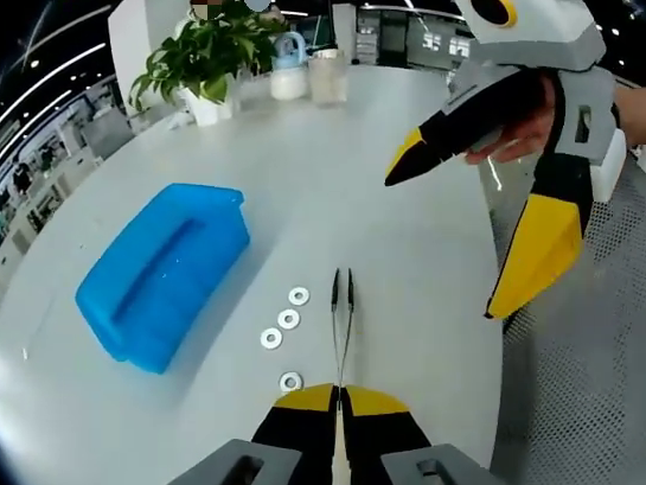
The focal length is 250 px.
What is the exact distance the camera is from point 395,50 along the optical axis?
385.4 centimetres

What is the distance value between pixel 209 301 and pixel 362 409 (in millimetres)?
167

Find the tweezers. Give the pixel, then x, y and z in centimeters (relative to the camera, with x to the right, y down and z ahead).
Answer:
[334, 299], at (0.9, 4.4, 18.7)

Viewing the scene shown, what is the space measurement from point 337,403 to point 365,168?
0.287m

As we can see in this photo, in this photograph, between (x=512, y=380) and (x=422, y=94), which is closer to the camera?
(x=512, y=380)

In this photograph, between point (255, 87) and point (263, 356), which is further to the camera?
point (255, 87)

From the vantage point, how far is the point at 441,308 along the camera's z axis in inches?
6.89

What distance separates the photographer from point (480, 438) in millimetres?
101

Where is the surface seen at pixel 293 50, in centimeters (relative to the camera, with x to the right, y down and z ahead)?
(-9.1, -52.5, 52.8)

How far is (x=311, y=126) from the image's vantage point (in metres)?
0.450

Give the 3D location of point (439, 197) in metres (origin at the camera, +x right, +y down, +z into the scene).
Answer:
(0.136, -0.055, 0.269)

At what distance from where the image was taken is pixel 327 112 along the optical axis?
507mm

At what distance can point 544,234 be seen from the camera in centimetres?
6.1

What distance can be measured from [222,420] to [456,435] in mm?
160

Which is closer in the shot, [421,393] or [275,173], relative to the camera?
[421,393]

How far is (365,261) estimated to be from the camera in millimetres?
214

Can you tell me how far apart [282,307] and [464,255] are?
171mm

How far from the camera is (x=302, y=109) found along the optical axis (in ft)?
1.767
